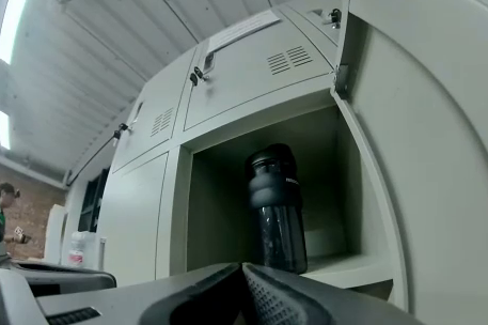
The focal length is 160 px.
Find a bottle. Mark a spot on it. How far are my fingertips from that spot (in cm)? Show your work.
Where the fingertips would meet: pixel (230, 259), depth ≈ 10.7 cm
Bottle: pixel (280, 210), depth ≈ 22.0 cm
Forward = object depth - fingertip depth = 22.0 - 10.7 = 11.3 cm
Right of the fingertips ≈ 6.2 cm
Down from the fingertips ≈ -1.5 cm
Distance = sqrt(forward^2 + right^2 + down^2) = sqrt(11.3^2 + 6.2^2 + (-1.5)^2) = 13.0 cm
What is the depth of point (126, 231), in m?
0.265
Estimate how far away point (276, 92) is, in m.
0.211
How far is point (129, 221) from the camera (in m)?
0.269
